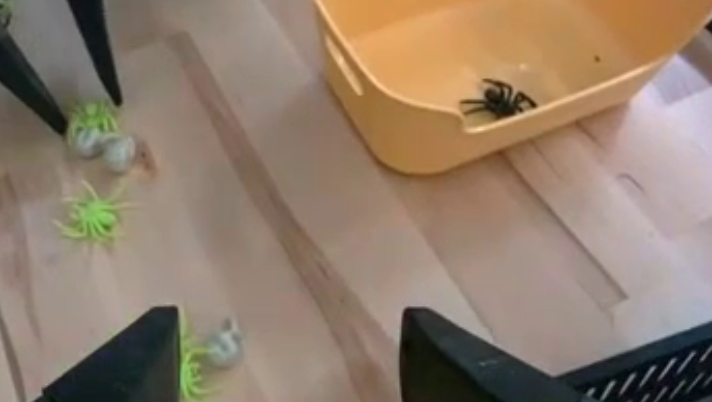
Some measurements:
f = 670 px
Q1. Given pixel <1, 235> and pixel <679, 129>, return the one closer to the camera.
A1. Pixel <1, 235>.

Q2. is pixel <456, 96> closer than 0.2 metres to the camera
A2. Nope.

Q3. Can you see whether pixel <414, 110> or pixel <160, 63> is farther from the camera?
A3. Pixel <160, 63>.

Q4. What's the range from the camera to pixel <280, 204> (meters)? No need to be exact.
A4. 0.29 metres.

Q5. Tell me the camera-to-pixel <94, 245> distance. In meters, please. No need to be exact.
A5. 0.28 metres.

